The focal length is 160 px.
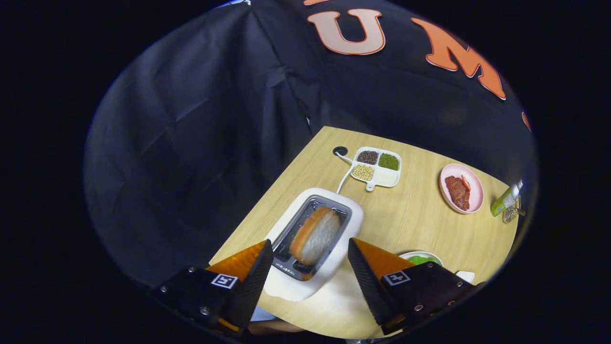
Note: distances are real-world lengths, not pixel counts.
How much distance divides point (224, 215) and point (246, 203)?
168 mm

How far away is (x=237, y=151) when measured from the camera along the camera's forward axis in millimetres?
779

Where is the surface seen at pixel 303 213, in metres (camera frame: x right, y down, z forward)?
(-0.011, 0.071, 0.268)

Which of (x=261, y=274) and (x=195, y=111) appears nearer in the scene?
(x=261, y=274)

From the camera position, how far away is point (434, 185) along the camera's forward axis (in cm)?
39.7

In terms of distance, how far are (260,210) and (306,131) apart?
27.74 inches

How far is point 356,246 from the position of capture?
12.7cm

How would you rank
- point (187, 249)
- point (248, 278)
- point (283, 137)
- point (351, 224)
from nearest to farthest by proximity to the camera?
point (248, 278) → point (351, 224) → point (187, 249) → point (283, 137)

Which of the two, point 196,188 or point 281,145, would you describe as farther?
point 281,145

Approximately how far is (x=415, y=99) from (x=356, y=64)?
0.992 ft

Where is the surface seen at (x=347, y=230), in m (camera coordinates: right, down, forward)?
(0.055, 0.089, 0.216)

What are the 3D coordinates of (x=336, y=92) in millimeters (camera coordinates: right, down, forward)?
(138, -512, 698)

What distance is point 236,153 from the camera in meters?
0.780

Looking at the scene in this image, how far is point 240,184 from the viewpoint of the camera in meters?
0.847

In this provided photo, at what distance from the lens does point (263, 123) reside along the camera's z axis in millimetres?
837

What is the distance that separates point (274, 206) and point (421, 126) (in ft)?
2.279

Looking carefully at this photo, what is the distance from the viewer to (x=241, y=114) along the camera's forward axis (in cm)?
71.9

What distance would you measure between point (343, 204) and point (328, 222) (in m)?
0.065

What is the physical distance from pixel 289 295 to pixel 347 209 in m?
0.177

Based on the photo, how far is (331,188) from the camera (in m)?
0.488

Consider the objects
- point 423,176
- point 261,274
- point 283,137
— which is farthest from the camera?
point 283,137

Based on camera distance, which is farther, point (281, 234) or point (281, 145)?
point (281, 145)

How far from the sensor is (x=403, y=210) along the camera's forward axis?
1.246ft
